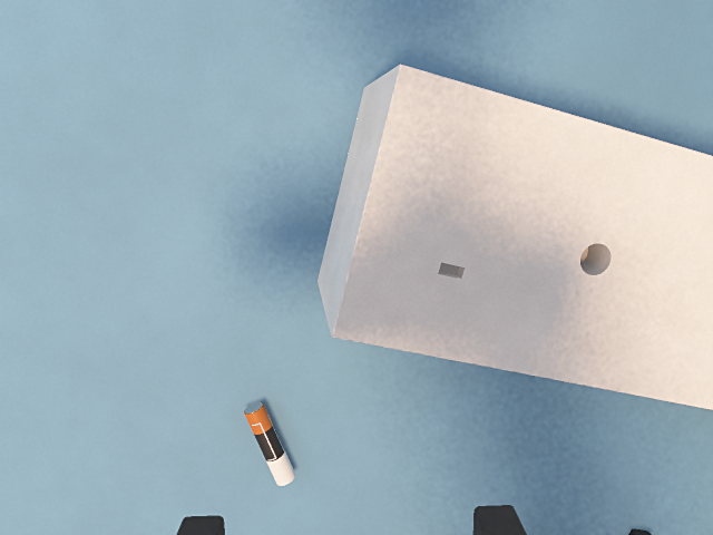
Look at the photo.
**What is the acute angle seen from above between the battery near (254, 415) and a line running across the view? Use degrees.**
70

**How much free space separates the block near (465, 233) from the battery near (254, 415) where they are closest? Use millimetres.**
67

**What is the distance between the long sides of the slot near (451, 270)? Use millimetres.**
4

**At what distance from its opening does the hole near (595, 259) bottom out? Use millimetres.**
15

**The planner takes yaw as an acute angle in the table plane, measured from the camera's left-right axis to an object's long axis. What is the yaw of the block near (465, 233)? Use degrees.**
14

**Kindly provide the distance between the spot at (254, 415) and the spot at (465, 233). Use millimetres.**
143

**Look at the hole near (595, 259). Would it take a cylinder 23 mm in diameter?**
No.

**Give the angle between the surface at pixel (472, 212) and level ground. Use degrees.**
0

